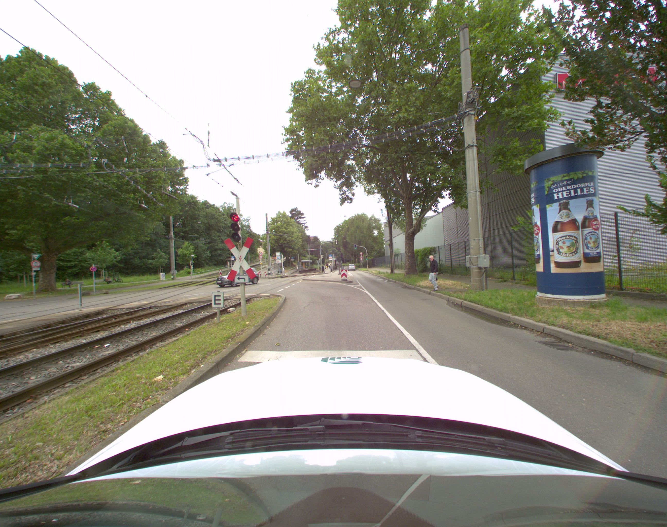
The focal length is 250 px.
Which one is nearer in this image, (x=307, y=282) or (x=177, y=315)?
(x=177, y=315)

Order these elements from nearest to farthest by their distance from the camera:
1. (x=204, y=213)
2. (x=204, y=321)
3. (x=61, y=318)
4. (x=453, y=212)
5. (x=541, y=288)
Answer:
(x=541, y=288) < (x=204, y=321) < (x=61, y=318) < (x=453, y=212) < (x=204, y=213)

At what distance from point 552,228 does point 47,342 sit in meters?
13.6

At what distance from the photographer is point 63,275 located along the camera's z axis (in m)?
41.2

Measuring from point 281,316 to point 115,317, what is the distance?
768 centimetres

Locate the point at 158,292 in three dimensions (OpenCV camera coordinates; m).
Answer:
(-14.84, 2.53, 20.66)

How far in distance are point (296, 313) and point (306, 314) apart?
42cm

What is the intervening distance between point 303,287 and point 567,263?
13595 millimetres

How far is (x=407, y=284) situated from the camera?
55.5ft

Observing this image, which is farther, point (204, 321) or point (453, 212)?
point (453, 212)

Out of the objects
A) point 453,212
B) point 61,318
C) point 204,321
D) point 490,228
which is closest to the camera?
point 204,321

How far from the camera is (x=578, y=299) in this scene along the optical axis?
250 inches

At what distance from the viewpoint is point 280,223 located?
5779 cm

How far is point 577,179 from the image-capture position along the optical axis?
634 cm

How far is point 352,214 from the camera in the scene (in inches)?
2993

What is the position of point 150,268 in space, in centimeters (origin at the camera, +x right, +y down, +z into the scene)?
(-3953, 132, 5254)

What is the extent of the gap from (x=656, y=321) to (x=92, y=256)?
55552 mm

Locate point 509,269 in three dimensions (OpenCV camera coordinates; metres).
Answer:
(10.72, 0.44, 15.61)

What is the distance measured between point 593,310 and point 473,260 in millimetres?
4778

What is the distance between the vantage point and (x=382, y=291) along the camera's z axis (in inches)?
548

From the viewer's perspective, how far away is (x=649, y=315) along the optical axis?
5195 millimetres

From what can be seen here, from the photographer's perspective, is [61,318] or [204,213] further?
[204,213]

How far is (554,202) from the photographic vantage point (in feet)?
21.8
